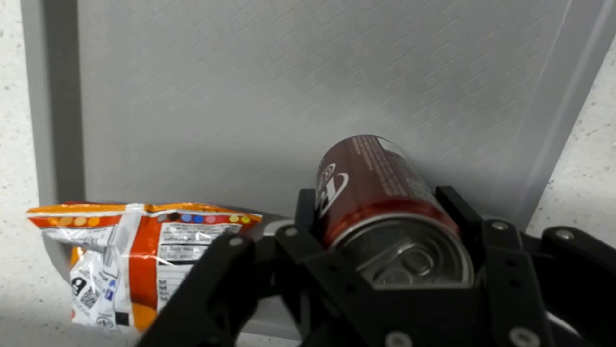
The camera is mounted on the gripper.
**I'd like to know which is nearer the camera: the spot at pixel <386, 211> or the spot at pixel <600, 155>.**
the spot at pixel <386, 211>

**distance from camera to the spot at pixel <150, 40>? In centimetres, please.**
20.1 cm

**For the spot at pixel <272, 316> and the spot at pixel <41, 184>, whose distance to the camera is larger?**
the spot at pixel <272, 316>

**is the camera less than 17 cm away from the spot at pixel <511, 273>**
yes

